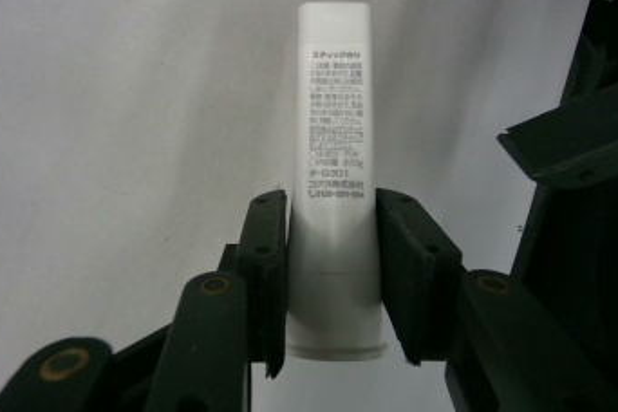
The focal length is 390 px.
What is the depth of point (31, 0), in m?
0.143
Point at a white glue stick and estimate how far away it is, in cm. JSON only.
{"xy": [333, 295], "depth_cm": 7.7}
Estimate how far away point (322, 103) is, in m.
0.082
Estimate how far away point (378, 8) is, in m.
0.164
